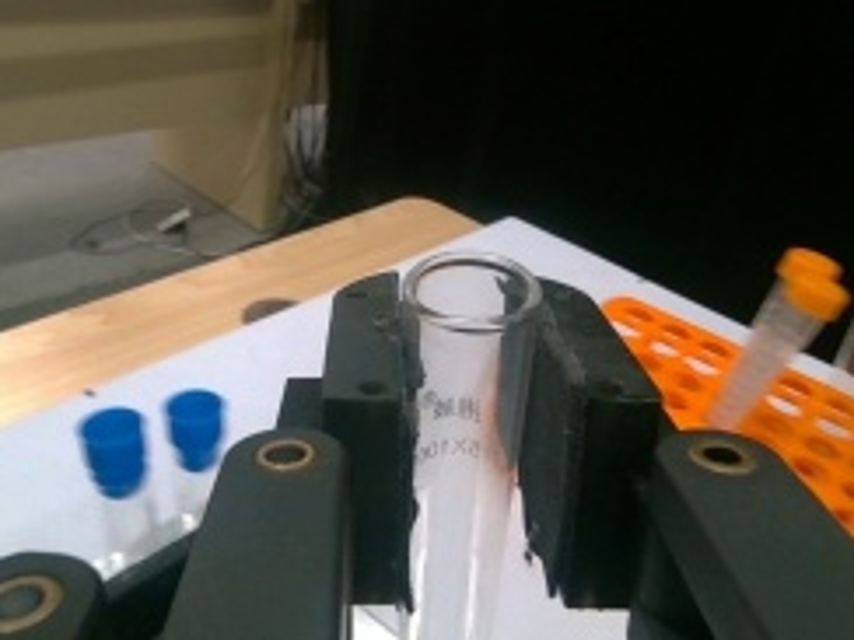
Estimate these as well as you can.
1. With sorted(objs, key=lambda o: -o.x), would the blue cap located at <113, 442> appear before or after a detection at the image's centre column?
after
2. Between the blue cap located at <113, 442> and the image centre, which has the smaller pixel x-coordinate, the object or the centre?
the object
